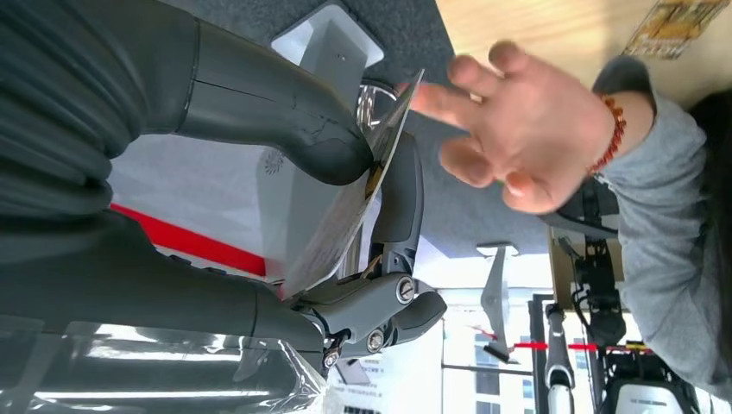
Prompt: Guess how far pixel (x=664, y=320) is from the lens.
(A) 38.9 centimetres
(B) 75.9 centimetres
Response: (A) 38.9 centimetres

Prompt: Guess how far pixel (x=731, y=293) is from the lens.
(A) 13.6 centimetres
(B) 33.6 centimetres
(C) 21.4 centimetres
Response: (B) 33.6 centimetres

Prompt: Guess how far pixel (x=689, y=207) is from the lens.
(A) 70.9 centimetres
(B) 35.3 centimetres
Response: (B) 35.3 centimetres

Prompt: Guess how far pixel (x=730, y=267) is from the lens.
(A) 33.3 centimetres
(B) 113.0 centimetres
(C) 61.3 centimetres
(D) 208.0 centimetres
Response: (A) 33.3 centimetres

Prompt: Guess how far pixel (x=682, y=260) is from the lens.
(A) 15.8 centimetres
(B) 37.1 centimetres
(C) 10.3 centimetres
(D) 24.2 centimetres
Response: (B) 37.1 centimetres

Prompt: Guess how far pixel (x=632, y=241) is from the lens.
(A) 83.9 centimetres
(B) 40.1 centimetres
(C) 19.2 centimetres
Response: (B) 40.1 centimetres

